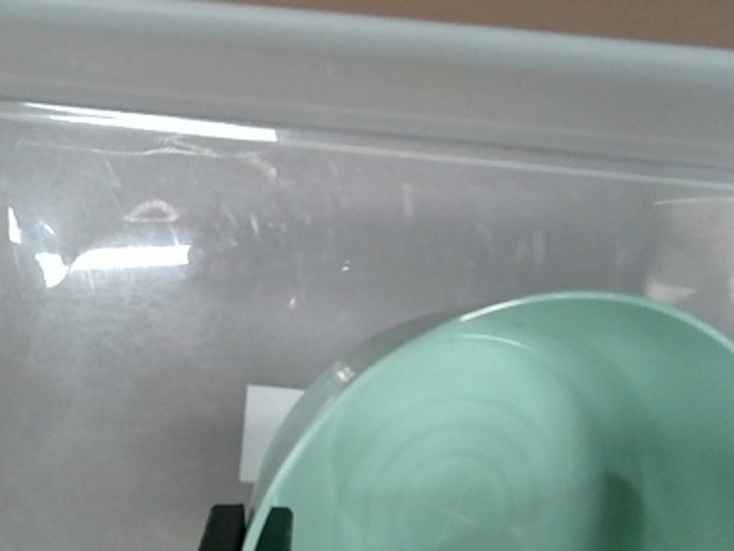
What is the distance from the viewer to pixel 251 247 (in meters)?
0.260

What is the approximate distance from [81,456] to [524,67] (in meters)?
0.196

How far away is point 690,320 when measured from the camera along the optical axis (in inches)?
5.98

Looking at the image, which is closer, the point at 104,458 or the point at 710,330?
the point at 710,330

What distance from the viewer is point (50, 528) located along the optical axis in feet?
0.845

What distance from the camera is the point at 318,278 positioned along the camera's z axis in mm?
263

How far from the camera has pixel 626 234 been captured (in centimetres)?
27.3

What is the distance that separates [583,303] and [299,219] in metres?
0.127

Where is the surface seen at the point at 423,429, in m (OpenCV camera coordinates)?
(0.014, 0.038, 0.186)

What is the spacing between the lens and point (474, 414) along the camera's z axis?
187 millimetres

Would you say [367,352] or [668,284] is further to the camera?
[668,284]

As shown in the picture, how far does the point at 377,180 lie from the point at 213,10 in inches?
4.41

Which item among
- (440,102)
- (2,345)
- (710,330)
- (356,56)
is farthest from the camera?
(2,345)

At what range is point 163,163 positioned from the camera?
255 mm

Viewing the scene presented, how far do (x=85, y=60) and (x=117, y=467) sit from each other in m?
0.142

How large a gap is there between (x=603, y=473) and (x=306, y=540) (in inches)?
3.04

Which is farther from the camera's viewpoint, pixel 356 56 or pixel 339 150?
pixel 339 150

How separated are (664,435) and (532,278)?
9.6 cm

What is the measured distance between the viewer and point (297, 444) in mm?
138

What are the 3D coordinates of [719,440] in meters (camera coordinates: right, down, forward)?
(0.079, 0.037, 0.173)

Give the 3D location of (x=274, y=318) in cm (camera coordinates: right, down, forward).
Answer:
(-3.3, 1.5, 26.2)

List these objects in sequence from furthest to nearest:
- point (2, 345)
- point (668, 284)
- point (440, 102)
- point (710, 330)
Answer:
point (668, 284) > point (2, 345) > point (440, 102) > point (710, 330)

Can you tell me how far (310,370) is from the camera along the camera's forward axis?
0.264 metres
